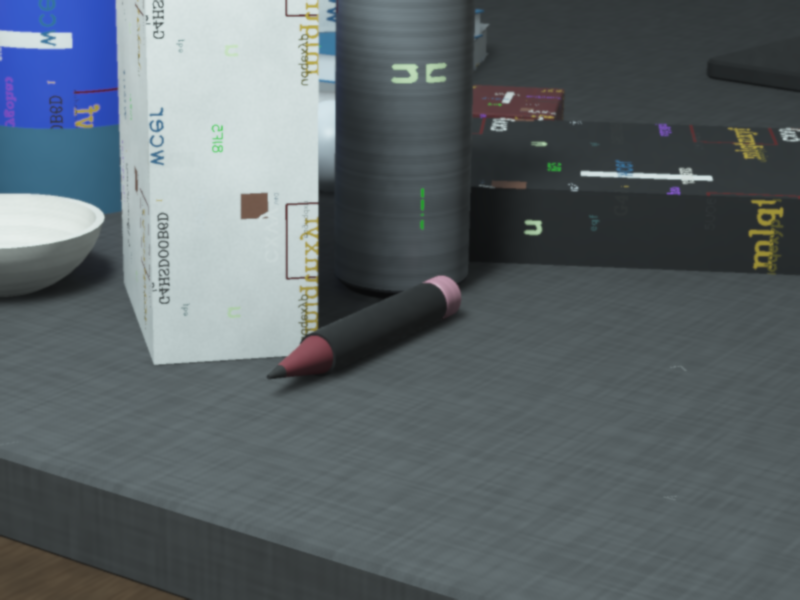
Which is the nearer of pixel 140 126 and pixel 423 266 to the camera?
pixel 140 126

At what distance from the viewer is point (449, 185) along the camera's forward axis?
2.379 ft

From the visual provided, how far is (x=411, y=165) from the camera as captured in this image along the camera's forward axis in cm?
71.6

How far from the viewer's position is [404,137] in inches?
28.04

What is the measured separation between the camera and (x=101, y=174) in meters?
0.844

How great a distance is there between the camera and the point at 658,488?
563mm

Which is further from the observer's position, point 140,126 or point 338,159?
point 338,159

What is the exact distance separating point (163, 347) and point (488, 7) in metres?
0.833

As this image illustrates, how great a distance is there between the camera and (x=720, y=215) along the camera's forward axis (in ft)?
2.532

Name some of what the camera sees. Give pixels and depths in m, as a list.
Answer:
- marker (371, 329): 0.663 m

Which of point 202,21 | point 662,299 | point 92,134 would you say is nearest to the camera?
point 202,21

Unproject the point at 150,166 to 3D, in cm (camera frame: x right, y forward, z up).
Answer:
(-8.3, 63.7, 4.5)

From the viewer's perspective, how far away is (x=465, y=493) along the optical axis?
1.828 ft

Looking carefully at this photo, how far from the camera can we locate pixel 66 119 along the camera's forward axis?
0.831m

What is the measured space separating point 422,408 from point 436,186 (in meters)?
0.126

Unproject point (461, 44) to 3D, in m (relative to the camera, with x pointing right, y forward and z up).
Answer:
(0.023, 0.712, 0.096)

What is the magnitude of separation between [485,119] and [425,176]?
0.630 feet

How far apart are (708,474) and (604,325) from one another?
143 mm
